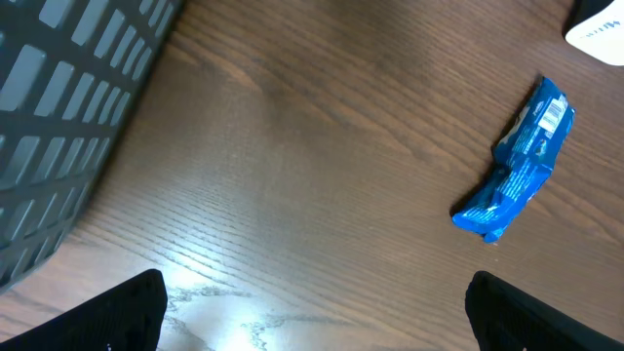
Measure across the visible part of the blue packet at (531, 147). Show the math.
Physical size ≈ 16.0 cm
Endpoints: (474, 231), (566, 98)
Size in pixels = √((566 − 474)² + (231 − 98)²) = 162 px
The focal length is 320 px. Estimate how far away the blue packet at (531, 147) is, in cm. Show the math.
Distance from the camera = focal length × physical size / size in pixels = 320 × 16.0 / 162 = 31.6 cm
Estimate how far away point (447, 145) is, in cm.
32.6
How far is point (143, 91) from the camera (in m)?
0.27
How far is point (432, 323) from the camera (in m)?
0.34
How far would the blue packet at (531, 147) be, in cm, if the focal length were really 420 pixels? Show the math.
Distance from the camera = focal length × physical size / size in pixels = 420 × 16.0 / 162 = 41.5 cm
